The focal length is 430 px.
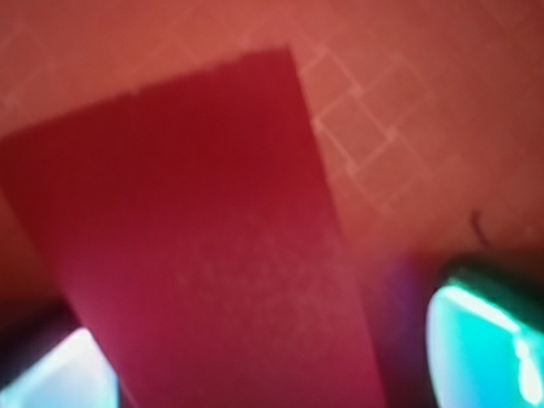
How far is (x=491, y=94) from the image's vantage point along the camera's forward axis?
0.066 m

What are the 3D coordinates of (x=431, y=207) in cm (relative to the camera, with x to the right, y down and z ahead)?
(2.5, 0.1, 6.7)

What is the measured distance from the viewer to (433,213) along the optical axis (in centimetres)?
6.7

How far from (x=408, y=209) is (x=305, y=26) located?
3.2 cm

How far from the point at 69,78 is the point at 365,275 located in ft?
0.177

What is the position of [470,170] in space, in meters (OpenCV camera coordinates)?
(0.031, -0.005, 0.067)

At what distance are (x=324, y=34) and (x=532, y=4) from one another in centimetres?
3.6

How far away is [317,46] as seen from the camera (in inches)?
2.53

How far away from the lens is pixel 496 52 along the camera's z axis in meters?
0.066

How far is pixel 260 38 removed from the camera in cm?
6.4

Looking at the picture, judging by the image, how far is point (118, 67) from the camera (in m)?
0.063

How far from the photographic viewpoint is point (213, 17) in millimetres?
63

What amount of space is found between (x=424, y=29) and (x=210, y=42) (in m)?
0.034

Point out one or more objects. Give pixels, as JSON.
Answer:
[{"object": "red wedge block", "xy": [195, 266]}]

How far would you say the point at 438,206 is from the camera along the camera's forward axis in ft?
0.219
